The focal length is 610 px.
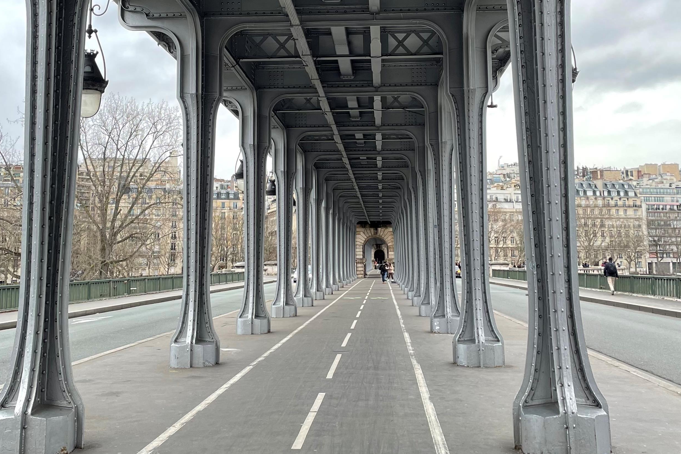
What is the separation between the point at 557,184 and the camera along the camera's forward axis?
627 cm

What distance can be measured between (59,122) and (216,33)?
726cm

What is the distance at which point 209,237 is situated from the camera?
505 inches

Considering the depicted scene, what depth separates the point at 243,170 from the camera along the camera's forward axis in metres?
18.1

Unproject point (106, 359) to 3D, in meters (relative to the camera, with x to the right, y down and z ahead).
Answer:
(-4.92, 2.78, 12.87)

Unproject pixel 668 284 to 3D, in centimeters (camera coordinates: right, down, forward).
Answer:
(1454, 256, 2758)

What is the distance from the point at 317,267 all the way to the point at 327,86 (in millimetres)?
18527

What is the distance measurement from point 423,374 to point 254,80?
38.4 ft

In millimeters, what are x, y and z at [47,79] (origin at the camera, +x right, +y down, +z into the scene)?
(-3140, -1585, 6523)

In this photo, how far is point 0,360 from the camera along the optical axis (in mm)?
12887

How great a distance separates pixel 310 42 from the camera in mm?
16427

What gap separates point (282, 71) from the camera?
64.3ft

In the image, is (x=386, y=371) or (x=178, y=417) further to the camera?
(x=386, y=371)

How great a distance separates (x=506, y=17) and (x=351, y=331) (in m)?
9.98

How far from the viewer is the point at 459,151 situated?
1298cm

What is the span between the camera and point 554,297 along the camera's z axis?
20.4ft

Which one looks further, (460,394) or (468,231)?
(468,231)

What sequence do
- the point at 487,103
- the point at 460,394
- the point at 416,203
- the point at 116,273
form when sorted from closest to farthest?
the point at 460,394 → the point at 487,103 → the point at 416,203 → the point at 116,273

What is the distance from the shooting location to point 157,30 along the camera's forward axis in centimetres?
1283

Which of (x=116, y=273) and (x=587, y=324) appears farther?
(x=116, y=273)

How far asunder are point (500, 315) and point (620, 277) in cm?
1362

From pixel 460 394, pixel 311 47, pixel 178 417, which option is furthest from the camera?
pixel 311 47

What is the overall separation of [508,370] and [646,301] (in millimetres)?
17918
